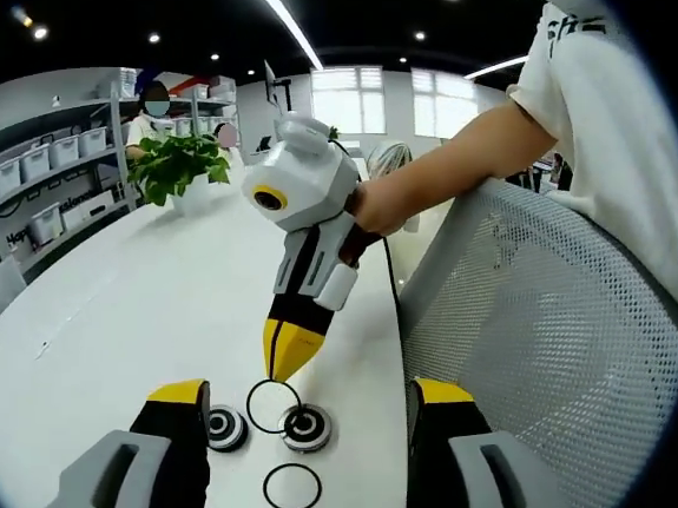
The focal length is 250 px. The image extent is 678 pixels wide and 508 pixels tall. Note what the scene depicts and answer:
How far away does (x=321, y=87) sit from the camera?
15.419 feet

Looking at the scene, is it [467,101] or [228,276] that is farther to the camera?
[467,101]

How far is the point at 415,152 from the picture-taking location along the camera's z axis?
16.712 ft

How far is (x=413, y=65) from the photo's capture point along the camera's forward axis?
4207 mm

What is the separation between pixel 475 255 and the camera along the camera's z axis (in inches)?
8.84

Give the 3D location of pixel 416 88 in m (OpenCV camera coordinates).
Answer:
(1.777, -3.660, 4.470)

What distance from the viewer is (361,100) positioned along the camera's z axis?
4.762 metres

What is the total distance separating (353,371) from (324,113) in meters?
5.751

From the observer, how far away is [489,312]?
0.185m

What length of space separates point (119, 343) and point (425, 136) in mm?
5880

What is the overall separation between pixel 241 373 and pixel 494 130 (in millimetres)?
370

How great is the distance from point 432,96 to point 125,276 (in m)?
6.018

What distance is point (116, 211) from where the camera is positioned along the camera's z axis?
1.737m

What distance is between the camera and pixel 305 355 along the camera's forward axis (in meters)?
0.163

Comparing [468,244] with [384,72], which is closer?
[468,244]

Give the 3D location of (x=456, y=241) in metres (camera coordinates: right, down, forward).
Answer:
(0.130, -0.016, 0.254)
